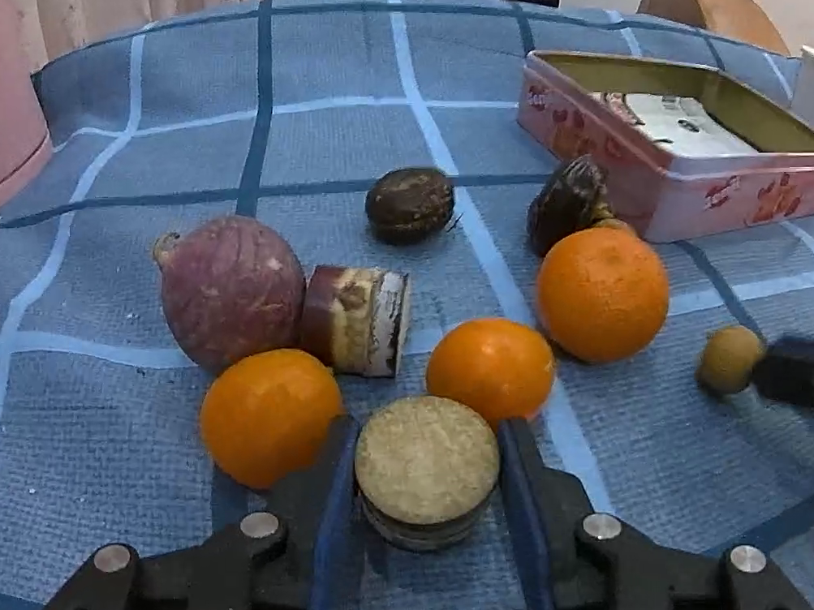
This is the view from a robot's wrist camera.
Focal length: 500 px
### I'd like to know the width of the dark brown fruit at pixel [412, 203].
About 3.6 cm.

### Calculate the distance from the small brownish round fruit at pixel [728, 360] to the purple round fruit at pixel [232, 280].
About 16.1 cm.

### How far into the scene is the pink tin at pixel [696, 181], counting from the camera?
About 20.3 cm.

